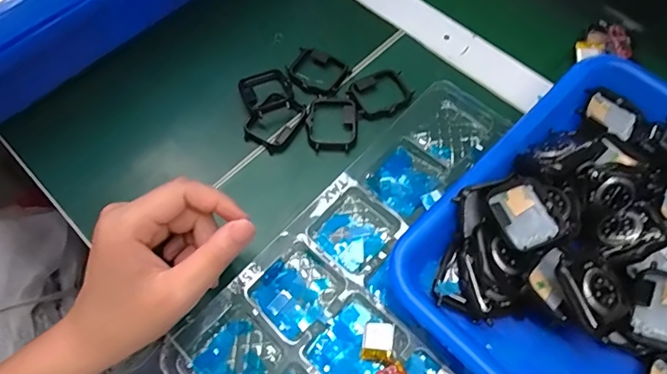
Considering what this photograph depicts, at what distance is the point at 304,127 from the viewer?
0.347 metres

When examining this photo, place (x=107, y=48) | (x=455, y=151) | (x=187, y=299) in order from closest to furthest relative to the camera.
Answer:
(x=187, y=299)
(x=455, y=151)
(x=107, y=48)

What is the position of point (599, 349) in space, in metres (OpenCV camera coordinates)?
(0.152, 0.093, 0.268)

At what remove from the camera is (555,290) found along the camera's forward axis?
0.265m

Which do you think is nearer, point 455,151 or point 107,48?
point 455,151

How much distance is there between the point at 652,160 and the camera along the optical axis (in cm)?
30.7

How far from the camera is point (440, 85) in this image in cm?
35.8

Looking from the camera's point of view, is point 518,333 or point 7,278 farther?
point 7,278

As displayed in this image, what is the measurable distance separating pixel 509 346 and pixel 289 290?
0.134m

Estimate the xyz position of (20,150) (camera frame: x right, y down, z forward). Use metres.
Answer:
(-0.283, -0.033, 0.420)

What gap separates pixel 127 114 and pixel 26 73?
145 mm

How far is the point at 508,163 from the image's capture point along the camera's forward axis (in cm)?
29.9

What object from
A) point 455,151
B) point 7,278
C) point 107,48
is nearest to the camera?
point 455,151

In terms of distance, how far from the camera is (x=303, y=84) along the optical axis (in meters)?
0.361

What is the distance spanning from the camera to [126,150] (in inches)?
20.24

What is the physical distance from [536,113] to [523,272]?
4.47 inches

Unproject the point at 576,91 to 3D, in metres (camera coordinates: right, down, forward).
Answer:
(0.171, -0.067, 0.325)

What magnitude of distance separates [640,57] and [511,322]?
932mm

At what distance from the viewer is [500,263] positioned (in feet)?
0.870

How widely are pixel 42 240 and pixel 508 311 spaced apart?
0.719 m

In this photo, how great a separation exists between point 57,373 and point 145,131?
0.307 m

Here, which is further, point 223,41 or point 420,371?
point 223,41

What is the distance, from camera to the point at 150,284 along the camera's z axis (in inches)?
9.58
